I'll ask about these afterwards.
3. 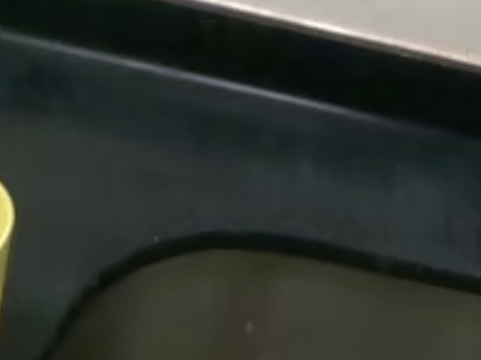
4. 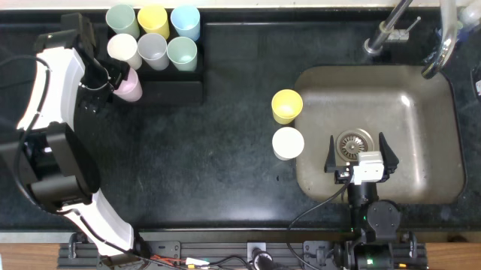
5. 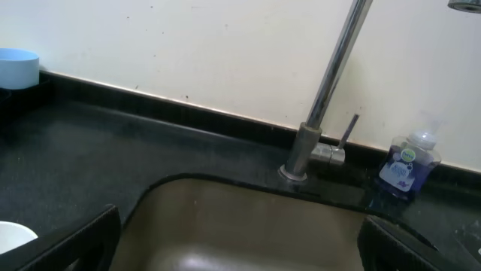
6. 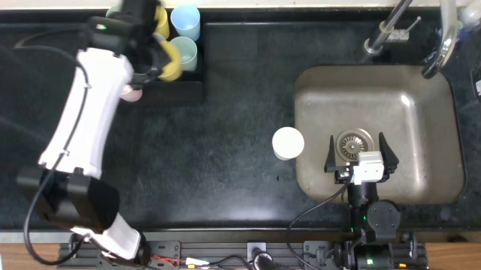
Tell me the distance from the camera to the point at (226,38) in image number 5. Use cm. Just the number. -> 45.1
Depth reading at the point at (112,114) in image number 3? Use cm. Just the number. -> 43.9
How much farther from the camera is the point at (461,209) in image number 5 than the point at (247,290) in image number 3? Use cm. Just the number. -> 12.9
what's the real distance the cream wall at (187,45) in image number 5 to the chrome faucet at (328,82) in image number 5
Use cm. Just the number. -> 26.2
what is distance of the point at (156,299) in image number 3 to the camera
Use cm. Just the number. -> 33.7
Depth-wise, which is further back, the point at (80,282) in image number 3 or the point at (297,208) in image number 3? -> point at (297,208) in image number 3
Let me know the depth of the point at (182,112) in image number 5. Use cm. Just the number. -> 48.5
